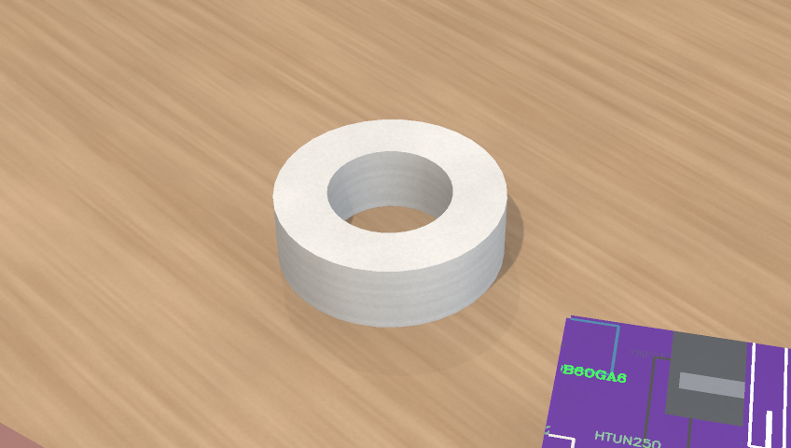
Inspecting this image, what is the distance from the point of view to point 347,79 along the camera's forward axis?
41.7cm

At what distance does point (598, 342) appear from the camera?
300 millimetres

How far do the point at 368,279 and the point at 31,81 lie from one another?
14.8cm

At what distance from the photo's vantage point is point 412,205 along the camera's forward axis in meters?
0.372

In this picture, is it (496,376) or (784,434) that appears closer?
(784,434)

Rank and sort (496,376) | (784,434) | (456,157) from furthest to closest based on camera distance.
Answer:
1. (456,157)
2. (496,376)
3. (784,434)

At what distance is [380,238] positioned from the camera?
336 mm

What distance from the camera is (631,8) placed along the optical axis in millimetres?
445

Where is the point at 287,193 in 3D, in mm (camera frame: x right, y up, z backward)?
(-27, 8, -349)

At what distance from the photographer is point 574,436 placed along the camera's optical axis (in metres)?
0.280

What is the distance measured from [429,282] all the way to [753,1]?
0.591 feet

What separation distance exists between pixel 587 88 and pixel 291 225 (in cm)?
11.8

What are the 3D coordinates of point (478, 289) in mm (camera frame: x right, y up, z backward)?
(21, -16, -345)

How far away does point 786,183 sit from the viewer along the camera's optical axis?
0.379m

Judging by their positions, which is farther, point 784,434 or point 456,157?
point 456,157

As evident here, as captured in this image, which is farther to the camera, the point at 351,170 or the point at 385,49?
the point at 385,49

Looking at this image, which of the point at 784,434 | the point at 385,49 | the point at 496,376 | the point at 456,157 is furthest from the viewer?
the point at 385,49

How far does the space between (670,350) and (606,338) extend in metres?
0.014

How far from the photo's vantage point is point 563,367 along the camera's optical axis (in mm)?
294

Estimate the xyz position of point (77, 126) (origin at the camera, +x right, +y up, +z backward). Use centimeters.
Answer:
(-9.3, 2.8, -40.2)

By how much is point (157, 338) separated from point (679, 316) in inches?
5.08

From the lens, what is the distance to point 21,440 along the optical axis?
0.929 ft

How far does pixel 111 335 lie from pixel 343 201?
0.070m
